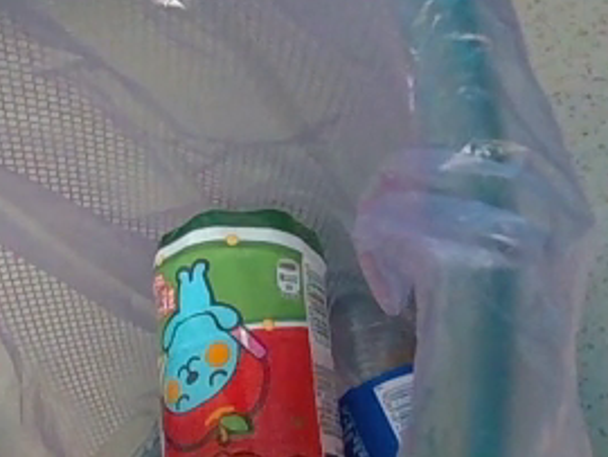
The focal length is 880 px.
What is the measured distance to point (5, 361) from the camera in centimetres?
31.3

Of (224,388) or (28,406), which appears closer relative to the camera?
(224,388)

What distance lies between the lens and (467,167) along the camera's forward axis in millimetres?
84

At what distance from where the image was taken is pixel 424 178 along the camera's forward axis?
3.38 inches

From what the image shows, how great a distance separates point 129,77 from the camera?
0.862 feet

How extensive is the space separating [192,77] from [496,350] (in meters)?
0.20

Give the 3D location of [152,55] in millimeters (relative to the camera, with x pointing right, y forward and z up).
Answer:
(-44, 254, 49)

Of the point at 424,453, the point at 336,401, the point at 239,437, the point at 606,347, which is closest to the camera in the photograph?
the point at 424,453

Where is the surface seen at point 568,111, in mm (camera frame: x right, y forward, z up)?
(119, 404, 52)

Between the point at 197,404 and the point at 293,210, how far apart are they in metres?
0.08

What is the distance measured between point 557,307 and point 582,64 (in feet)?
1.17

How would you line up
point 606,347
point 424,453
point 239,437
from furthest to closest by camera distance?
1. point 606,347
2. point 239,437
3. point 424,453

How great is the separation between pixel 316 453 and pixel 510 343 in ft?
0.68

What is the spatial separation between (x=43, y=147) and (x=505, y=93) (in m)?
0.22

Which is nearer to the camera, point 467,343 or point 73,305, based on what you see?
point 467,343

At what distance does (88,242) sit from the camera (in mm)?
316

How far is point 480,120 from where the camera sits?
0.277ft

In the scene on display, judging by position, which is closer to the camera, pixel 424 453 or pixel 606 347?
pixel 424 453

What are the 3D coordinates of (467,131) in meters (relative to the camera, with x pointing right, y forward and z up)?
(0.015, 0.084, 0.009)

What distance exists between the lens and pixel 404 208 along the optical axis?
0.282 ft

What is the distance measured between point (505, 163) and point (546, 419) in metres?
0.02

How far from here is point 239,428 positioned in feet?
0.87

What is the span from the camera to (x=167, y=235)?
0.30 metres
